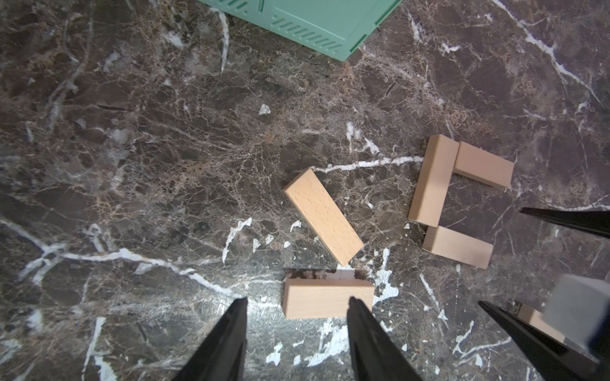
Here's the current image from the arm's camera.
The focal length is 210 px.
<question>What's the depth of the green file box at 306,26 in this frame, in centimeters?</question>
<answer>Roughly 17 cm</answer>
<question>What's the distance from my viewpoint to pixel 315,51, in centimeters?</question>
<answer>Roughly 20 cm</answer>
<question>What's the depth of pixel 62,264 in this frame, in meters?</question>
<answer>Roughly 0.16 m</answer>
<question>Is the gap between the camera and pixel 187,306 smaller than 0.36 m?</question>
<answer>Yes</answer>
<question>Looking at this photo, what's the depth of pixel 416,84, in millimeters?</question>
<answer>Roughly 228 mm</answer>
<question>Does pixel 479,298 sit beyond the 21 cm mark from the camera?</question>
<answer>Yes</answer>
